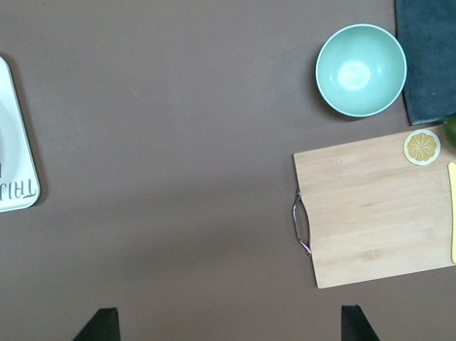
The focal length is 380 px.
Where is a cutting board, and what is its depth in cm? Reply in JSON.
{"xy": [378, 208], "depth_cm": 62.1}
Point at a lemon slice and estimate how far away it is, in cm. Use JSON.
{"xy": [422, 145], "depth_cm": 60.2}
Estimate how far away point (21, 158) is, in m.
0.635
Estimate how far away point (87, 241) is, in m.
0.655
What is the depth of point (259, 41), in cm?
59.9
